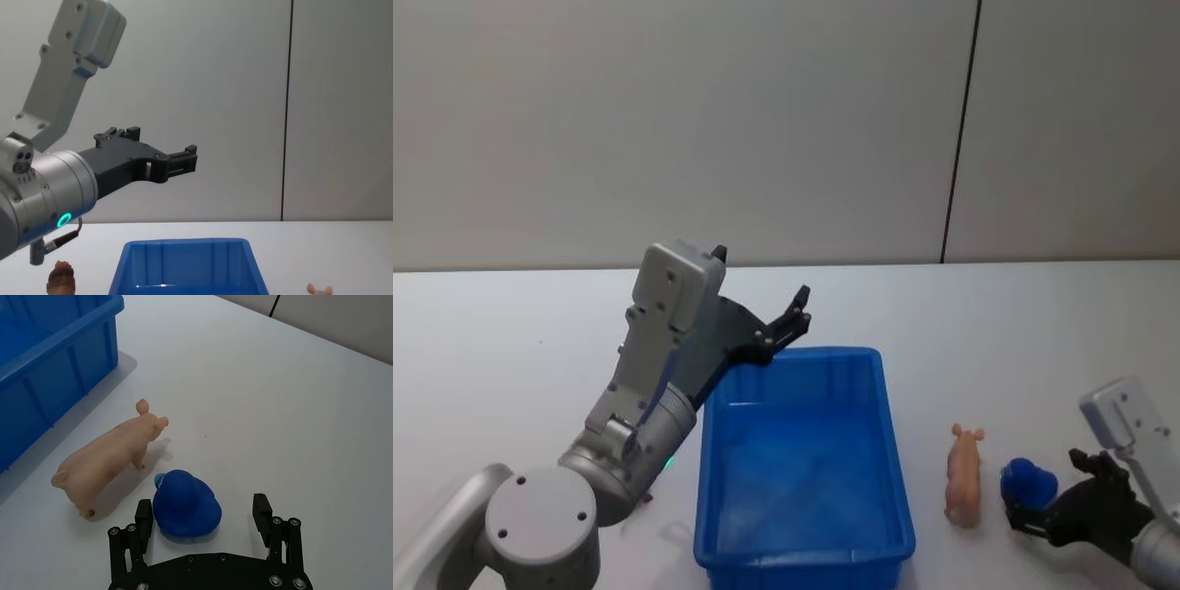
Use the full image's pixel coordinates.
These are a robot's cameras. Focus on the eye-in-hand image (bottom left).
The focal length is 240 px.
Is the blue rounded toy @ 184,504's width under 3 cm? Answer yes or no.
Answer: no
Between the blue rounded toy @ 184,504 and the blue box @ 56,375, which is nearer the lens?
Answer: the blue rounded toy
